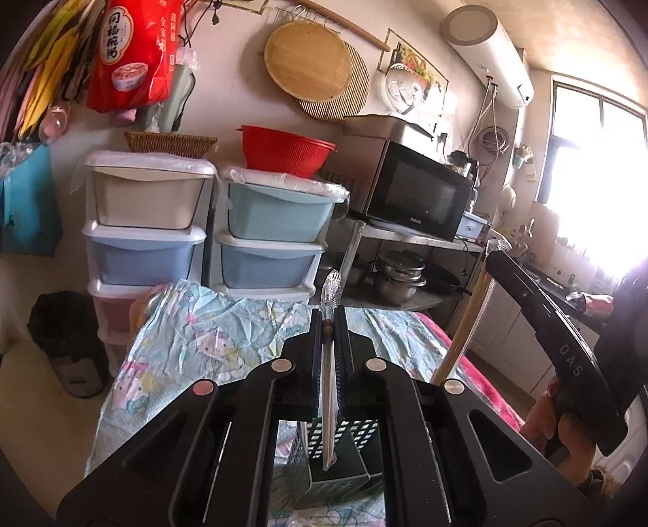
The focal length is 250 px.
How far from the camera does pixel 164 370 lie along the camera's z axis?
0.32 meters

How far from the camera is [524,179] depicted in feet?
4.93

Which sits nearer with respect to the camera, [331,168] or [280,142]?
[280,142]

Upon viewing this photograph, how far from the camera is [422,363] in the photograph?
52.0 cm

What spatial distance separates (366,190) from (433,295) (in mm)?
892

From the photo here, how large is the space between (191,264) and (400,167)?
2.265 ft

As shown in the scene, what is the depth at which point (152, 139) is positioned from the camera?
0.44 m

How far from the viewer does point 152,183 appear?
44.2 cm

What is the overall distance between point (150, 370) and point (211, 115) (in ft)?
2.58

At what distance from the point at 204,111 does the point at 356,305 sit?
941 mm

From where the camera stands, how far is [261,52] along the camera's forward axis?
658mm

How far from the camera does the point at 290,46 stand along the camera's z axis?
66.7cm

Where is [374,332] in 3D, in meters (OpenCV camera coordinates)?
(0.127, 0.185, 0.599)

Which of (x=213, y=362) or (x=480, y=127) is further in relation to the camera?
(x=480, y=127)

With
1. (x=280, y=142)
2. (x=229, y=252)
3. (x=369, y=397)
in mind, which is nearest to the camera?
(x=369, y=397)

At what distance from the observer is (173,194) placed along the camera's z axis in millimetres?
489

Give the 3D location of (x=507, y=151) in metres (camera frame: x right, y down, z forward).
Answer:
(1.418, -0.824, 1.401)

